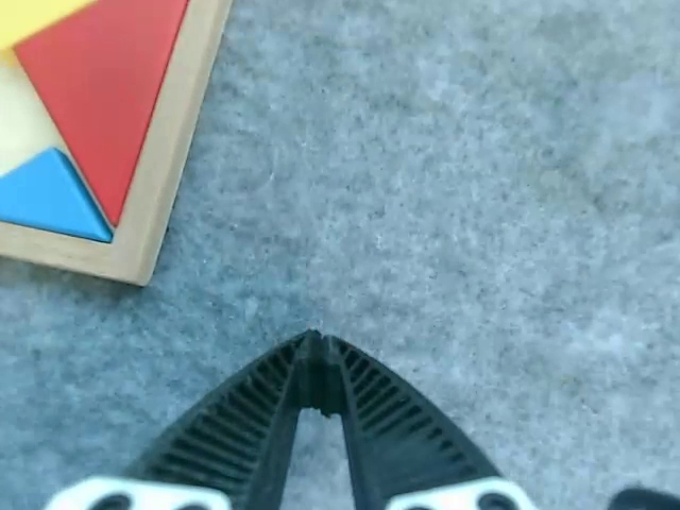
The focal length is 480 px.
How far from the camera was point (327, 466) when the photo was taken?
133 millimetres

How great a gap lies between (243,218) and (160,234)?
0.024 m

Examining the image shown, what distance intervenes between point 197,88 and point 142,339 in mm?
77

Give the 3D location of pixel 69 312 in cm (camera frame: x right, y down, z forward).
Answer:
(-8.3, 1.7, 14.2)

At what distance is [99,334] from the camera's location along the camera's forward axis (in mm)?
141

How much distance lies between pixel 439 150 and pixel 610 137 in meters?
0.054

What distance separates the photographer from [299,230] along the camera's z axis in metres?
0.146

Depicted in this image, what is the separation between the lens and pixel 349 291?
0.142 meters

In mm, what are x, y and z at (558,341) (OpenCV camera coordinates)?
(60, 25, 139)

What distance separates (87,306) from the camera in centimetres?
14.2

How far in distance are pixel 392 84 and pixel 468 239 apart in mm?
56

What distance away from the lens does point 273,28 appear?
0.524ft

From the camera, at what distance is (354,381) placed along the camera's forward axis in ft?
0.350

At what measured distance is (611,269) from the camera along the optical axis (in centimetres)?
14.3

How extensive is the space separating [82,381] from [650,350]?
0.163 m

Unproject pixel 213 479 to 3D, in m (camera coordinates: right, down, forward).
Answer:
(-0.022, 0.037, 0.079)

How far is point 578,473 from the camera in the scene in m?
0.132

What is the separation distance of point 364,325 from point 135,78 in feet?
0.334
